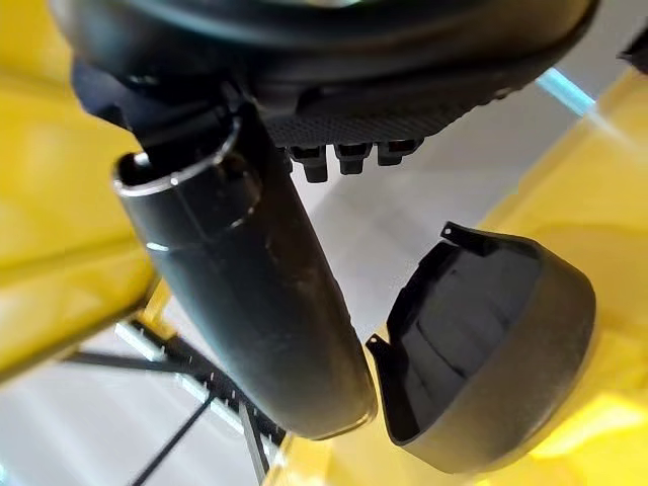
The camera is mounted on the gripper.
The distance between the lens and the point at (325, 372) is 70 mm.
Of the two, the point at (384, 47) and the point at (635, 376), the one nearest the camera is the point at (384, 47).
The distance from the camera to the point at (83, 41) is 43 mm.
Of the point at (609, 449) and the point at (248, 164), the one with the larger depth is the point at (609, 449).
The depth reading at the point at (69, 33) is 43 mm.
